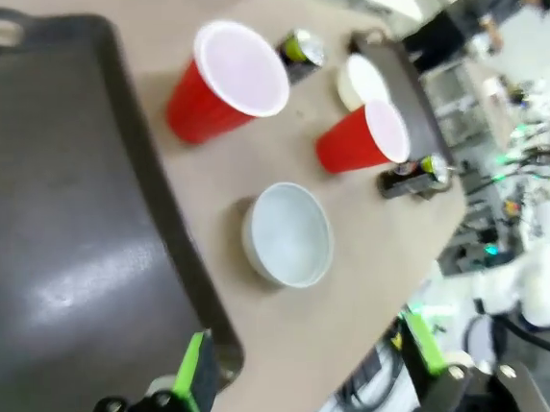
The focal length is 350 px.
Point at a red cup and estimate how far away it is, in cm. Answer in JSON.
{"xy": [370, 137], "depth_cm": 43.2}
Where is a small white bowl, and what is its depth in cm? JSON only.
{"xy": [287, 236], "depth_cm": 41.2}
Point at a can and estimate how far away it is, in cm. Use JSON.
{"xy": [300, 49], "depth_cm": 36.7}
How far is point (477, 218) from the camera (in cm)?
216.9
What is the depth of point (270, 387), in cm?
35.9
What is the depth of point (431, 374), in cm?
8.7
